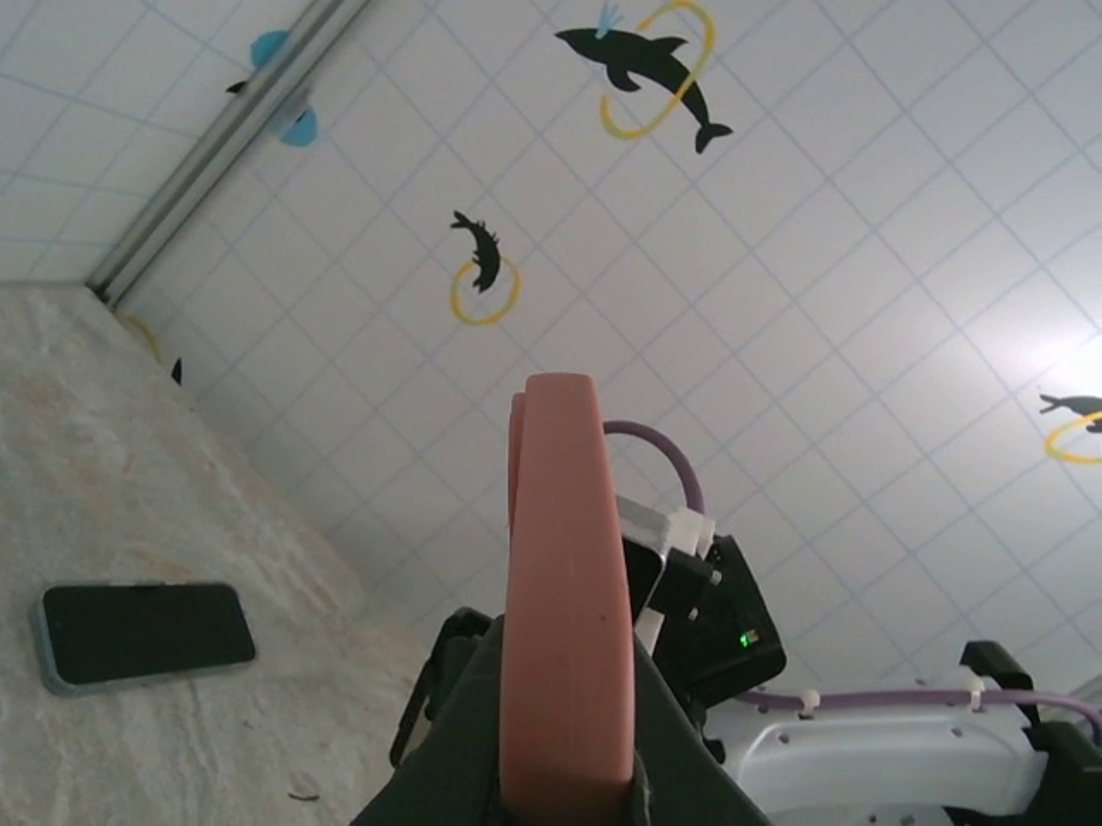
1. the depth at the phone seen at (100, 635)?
About 43.3 cm
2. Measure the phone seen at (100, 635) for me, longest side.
About 14.4 cm
